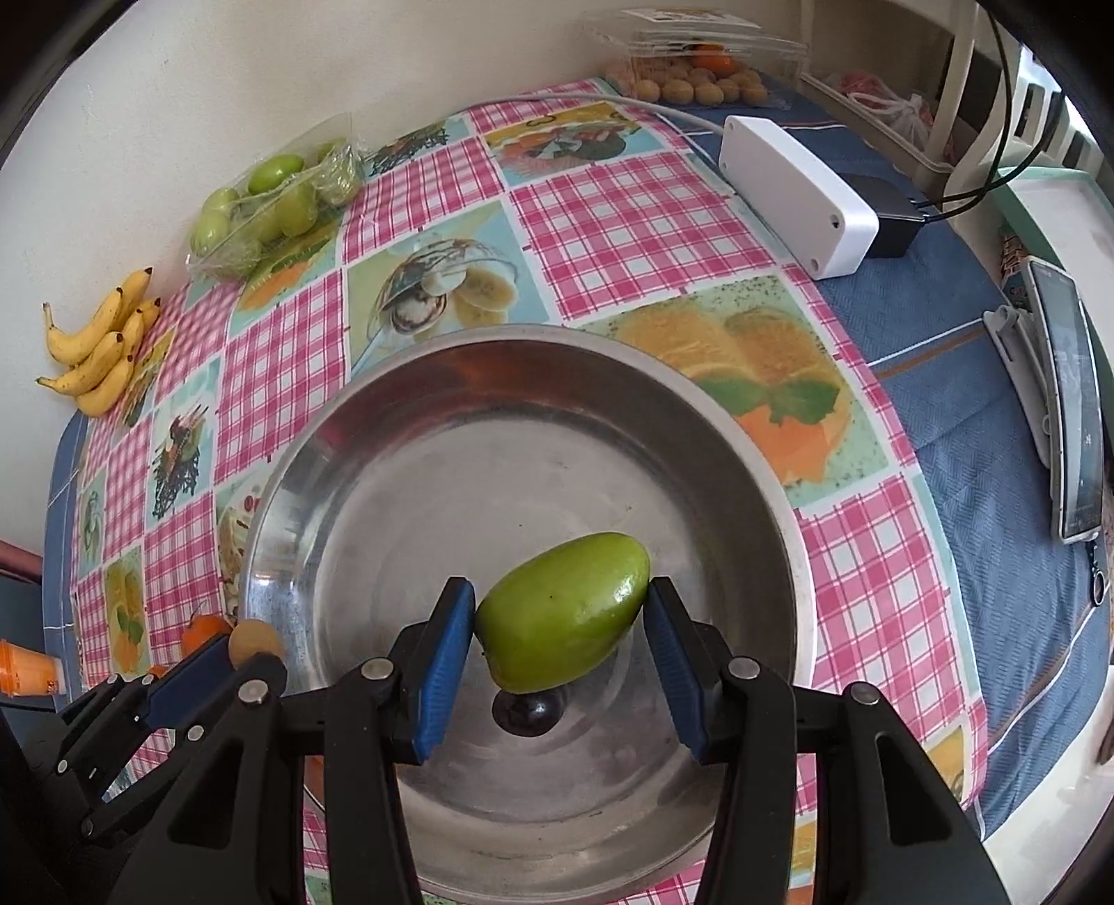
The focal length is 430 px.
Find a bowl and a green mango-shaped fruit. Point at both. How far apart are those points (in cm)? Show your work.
Bowl: pixel (432, 432), depth: about 19.0 cm
Green mango-shaped fruit: pixel (564, 617), depth: about 10.8 cm
Difference in the image plane: about 8.2 cm
Depth difference = 19.0 - 10.8 = 8.2 cm
Total distance = sqrt(difference in the image plane^2 + depth difference^2) = sqrt(8.2^2 + 8.2^2) = 11.6 cm
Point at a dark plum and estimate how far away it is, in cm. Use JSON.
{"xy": [527, 709], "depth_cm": 13.3}
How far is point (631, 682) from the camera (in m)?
0.150
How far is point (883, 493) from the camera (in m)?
0.148
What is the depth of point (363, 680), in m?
0.072
